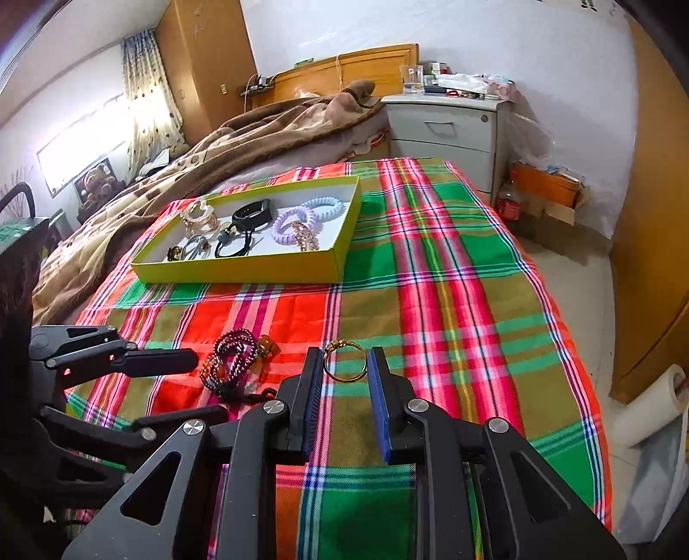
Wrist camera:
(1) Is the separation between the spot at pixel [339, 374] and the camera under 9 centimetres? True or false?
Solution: False.
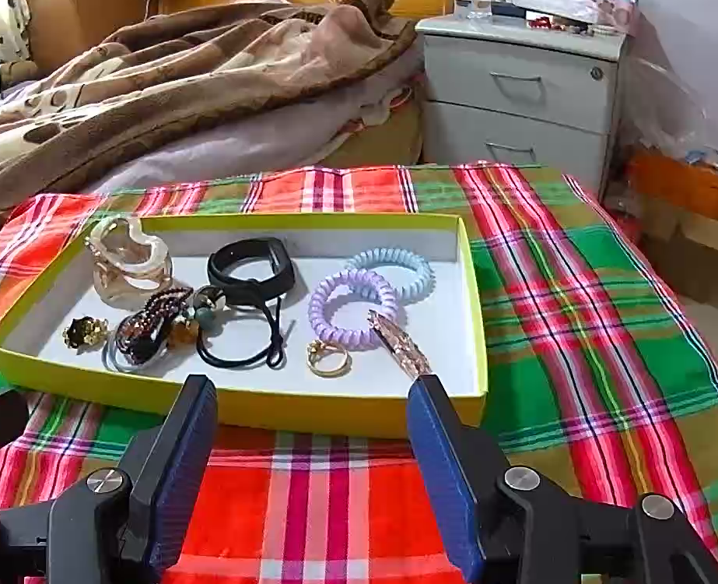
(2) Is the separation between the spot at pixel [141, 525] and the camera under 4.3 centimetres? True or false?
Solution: False.
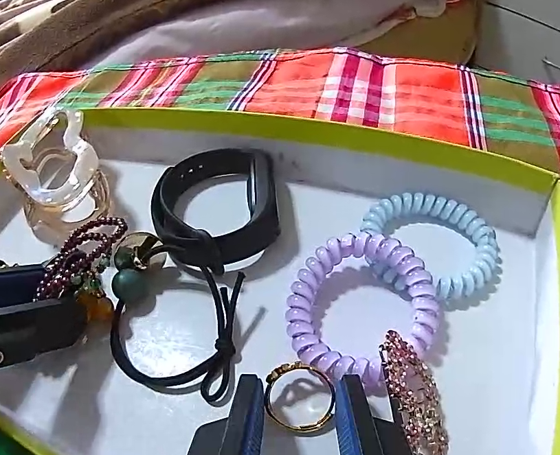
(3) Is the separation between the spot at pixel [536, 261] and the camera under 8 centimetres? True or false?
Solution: False.
